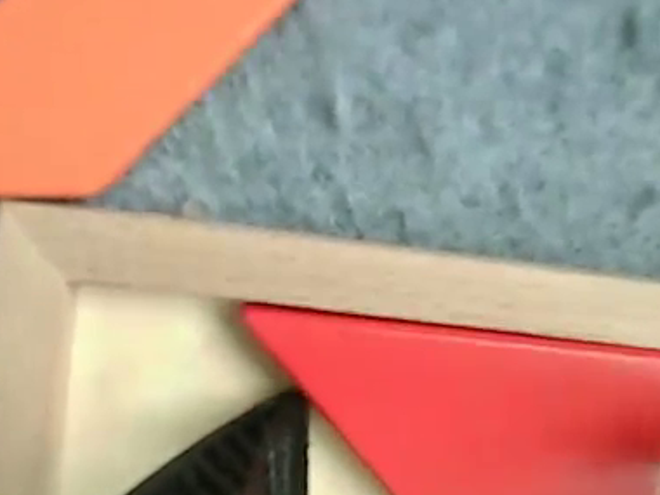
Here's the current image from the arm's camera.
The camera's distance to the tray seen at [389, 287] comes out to 12 cm.
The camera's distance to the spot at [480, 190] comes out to 12 cm.
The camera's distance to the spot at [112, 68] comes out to 10 cm.
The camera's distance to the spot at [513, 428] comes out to 12 cm.
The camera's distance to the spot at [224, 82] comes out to 11 cm.
